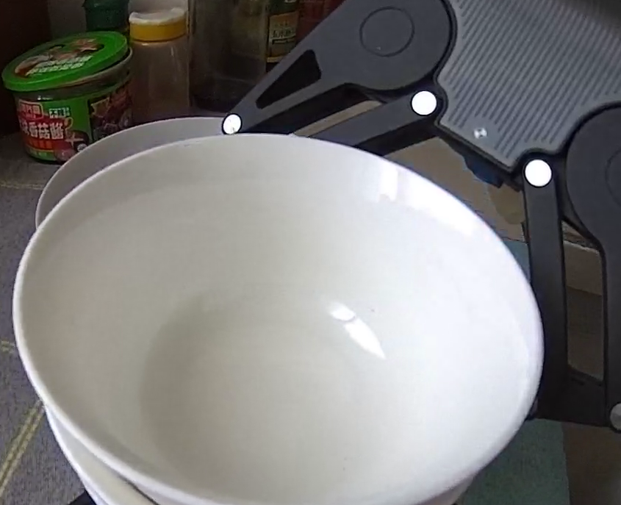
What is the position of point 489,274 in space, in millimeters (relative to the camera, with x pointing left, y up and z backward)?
(-42, -4, -125)

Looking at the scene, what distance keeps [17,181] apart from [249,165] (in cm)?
30.6

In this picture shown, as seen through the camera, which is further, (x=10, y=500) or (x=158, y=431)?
(x=10, y=500)

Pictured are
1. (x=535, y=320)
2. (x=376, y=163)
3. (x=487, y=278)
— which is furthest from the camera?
(x=376, y=163)

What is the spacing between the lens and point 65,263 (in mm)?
114

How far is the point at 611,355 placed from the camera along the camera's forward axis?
129 millimetres

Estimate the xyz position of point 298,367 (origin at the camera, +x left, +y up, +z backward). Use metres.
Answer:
(0.003, -0.031, -0.147)

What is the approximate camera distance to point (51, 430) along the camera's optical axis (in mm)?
220

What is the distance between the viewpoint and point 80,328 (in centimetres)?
11.4

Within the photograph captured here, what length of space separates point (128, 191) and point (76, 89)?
11.27 inches

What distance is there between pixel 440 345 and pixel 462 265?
0.070 ft

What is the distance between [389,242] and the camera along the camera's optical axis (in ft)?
0.49

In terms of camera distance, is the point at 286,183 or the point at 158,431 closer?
the point at 158,431

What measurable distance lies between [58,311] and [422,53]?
0.413 feet

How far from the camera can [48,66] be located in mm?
374

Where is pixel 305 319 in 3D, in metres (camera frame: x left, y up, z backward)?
(0.001, -0.019, -0.159)

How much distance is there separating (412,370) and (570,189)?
0.07 metres

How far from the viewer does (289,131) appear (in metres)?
0.19

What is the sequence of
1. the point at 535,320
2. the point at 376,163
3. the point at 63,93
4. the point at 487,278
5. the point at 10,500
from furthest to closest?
1. the point at 63,93
2. the point at 10,500
3. the point at 376,163
4. the point at 487,278
5. the point at 535,320

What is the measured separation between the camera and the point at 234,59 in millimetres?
468

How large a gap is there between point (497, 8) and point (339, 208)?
80 mm

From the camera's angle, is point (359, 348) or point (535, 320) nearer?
point (535, 320)

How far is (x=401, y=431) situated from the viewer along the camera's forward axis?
0.13 metres
